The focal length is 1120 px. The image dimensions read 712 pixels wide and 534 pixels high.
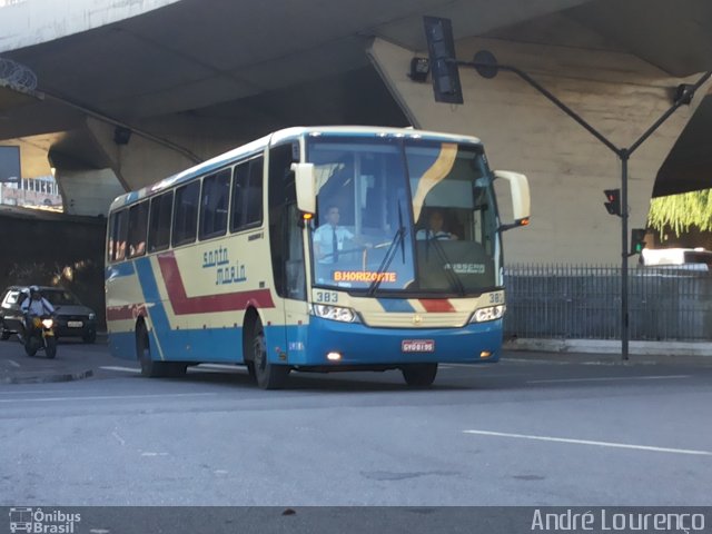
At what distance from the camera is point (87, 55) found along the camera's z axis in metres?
33.2

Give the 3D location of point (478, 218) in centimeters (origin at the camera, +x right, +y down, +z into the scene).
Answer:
(160, -63, 1454)

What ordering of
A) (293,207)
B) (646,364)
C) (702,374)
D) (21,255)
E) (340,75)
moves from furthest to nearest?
(21,255), (340,75), (646,364), (702,374), (293,207)

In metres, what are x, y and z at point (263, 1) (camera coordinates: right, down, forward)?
(-2.24, -6.39, 26.89)

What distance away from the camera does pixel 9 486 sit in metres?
7.43

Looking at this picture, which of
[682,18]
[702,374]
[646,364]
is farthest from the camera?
[682,18]

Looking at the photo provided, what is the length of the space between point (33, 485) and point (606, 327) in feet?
70.4

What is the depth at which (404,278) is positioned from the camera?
1397 centimetres

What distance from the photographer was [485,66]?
2036 cm

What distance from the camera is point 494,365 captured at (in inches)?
934

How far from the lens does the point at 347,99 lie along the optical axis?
1474 inches

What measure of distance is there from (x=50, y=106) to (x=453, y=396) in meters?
30.0

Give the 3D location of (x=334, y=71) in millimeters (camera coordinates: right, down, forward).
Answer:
(-624, -5618, 32125)

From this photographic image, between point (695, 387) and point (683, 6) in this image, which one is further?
point (683, 6)

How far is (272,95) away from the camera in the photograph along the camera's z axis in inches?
1529

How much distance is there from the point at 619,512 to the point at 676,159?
144ft

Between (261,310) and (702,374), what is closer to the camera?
(261,310)

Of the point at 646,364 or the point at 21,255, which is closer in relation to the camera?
the point at 646,364

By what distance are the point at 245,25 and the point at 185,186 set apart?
37.7 feet

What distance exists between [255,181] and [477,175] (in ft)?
10.0

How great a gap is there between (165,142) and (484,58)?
16.9 m

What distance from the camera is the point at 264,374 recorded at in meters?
15.3

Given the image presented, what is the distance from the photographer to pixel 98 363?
25.9 metres
